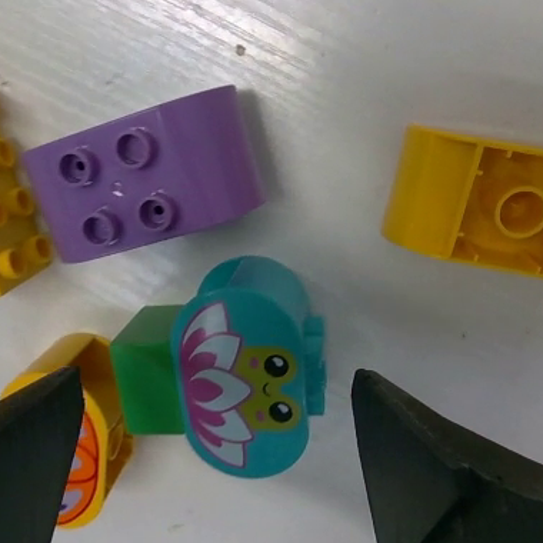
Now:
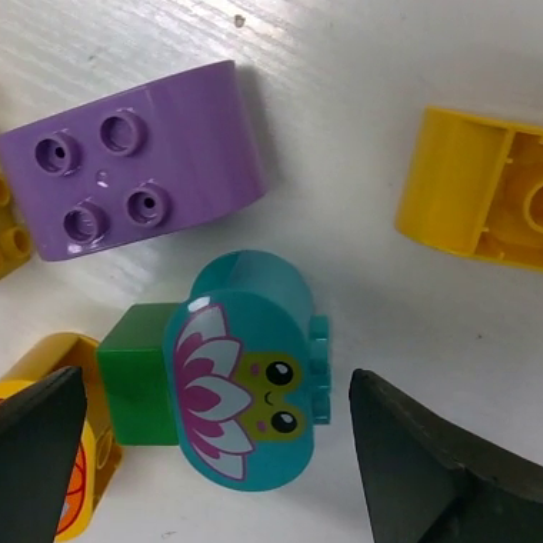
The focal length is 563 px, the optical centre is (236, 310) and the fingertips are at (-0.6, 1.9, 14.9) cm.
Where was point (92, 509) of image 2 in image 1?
[103, 497]
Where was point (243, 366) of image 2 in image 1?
[243, 359]
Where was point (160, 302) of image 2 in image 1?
[168, 304]
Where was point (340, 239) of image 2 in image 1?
[332, 245]
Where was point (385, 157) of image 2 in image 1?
[372, 171]
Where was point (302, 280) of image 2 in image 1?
[298, 283]
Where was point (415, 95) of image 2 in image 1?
[399, 115]
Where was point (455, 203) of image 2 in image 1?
[433, 211]
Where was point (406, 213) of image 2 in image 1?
[391, 221]
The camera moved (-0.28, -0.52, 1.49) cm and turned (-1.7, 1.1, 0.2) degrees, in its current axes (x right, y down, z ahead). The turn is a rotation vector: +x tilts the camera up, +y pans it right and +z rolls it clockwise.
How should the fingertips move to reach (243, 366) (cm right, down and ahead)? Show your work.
Same point in image 1: (243, 359)
Lens distortion: small
Without the rotation = (243, 359) rotated by (1.7, -1.1, -0.2) degrees = (232, 342)
Disparity in y = 342 − 366 = -24 px
Pixels from centre = 342 − 310 = 32 px
Depth = (focal length × move down − pixels from centre × move ahead) / disparity = (563 × (-0.52) − 32 × 1.49) / (-24) = (-292.76 − 47.68) / (-24) = -340.44 / (-24) = 14.2 cm
Right of the camera = (x − centre x) × depth / focal length = (243 − 236) × 14.2 / 563 = 0.2 cm
Down from the camera = (y − centre y) × depth / focal length = (366 − 310) × 14.2 / 563 = 1.4 cm
From the fingertips = (right, down, depth) − fingertips = (0.2, 1.4, 14.2) − (-0.6, 1.9, 14.9) = (0.8, -0.5, -0.7) cm
Between the fingers? yes
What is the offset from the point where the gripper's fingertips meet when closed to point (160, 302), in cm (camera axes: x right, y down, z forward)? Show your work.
Same point in image 1: (168, 304)
Lens distortion: small, but the shift is too small to rely on once the turn is undone
Depth ≈ 17.6 cm
Right of the camera = (x − centre x) × depth / focal length = (160 − 236) × 17.6 / 563 = -2.4 cm
Down from the camera = (y − centre y) × depth / focal length = (302 − 310) × 17.6 / 563 = -0.3 cm
From the fingertips = (right, down, depth) − fingertips = (-2.4, -0.3, 17.6) − (-0.6, 1.9, 14.9) = (-1.8, -2.2, 2.7) cm
Between the fingers? no
